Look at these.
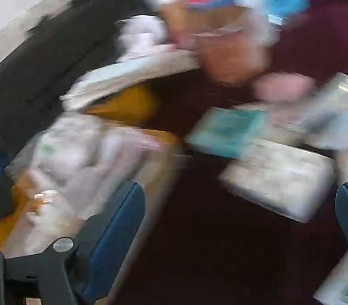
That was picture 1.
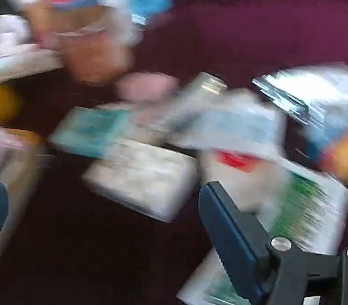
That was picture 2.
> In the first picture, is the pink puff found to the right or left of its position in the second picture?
Right
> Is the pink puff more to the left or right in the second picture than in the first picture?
Left
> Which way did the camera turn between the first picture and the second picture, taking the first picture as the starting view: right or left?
Right
